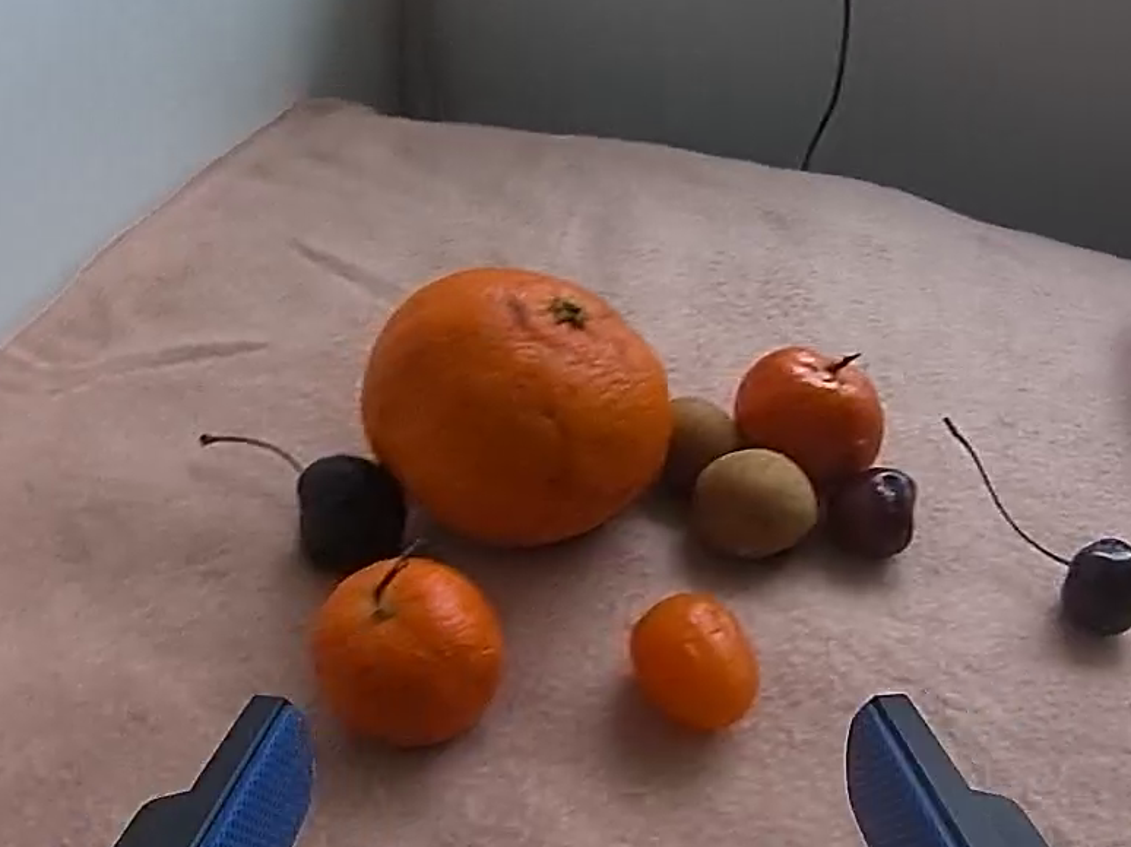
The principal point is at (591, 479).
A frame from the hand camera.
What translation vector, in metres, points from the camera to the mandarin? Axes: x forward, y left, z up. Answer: (0.160, 0.032, -0.032)
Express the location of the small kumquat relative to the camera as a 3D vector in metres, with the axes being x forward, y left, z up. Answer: (0.172, -0.022, -0.036)
